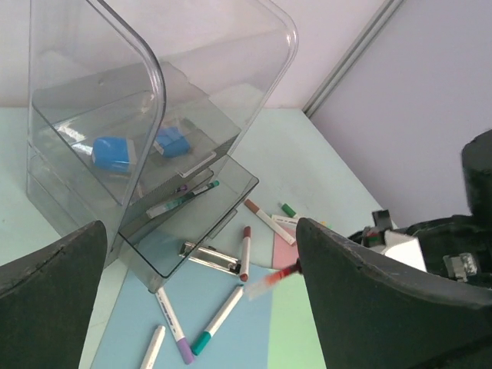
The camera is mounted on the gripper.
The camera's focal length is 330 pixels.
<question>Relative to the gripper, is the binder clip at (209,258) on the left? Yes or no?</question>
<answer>No.</answer>
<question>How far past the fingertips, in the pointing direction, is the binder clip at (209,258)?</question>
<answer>Approx. 156 millimeters.</answer>
